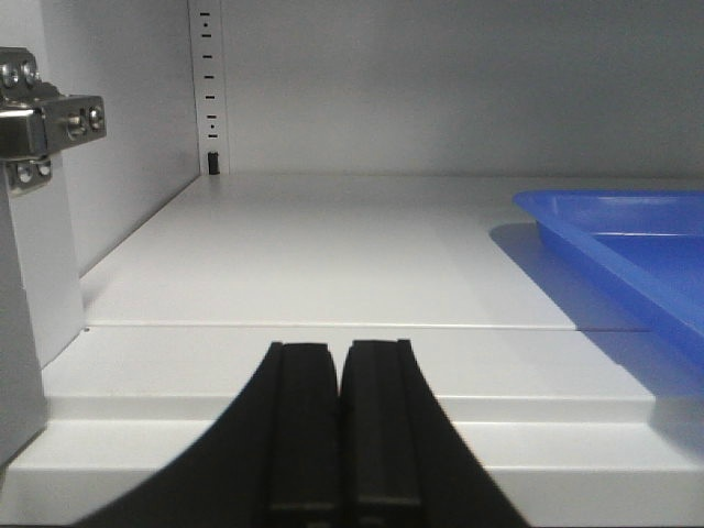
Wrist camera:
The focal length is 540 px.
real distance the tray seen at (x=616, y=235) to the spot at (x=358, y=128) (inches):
11
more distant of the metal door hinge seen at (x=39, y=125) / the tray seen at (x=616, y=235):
tray
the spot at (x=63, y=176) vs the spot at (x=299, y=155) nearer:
spot at (x=63, y=176)
